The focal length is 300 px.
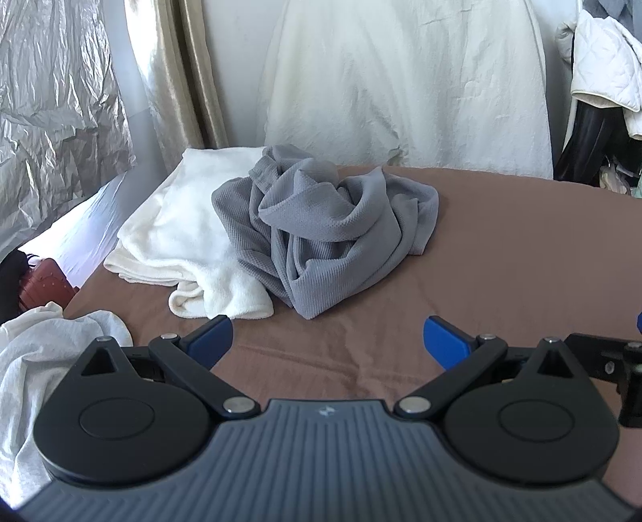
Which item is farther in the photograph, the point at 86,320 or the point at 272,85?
the point at 272,85

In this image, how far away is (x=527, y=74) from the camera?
57.9 cm

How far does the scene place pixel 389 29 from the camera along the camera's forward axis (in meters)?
0.575

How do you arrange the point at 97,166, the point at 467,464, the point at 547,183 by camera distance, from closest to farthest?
the point at 467,464
the point at 547,183
the point at 97,166

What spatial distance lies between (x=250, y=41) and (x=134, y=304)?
1068 millimetres

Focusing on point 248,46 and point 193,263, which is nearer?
point 193,263

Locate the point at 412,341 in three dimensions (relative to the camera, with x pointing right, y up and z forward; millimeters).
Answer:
(92, -89, 303)

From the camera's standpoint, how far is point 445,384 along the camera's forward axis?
71mm

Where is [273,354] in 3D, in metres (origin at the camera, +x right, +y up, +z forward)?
(-0.054, -0.102, 0.305)

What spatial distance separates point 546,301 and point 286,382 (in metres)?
0.330

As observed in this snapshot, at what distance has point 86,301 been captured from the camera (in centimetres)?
37.3

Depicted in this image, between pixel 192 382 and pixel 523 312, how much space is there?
1.191ft

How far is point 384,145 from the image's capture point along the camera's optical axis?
774 millimetres

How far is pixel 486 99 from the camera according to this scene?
642mm

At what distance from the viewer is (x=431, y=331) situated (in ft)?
0.441

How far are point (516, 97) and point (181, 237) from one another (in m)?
0.855

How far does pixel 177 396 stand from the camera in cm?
6.2

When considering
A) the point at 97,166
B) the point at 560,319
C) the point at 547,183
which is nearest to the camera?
the point at 560,319

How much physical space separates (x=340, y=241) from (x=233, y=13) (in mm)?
1134

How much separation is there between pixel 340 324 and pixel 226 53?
1176mm

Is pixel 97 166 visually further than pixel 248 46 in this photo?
No

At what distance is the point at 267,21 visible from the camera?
0.877 metres

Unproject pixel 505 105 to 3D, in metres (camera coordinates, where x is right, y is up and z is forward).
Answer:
(0.485, 0.406, 0.637)
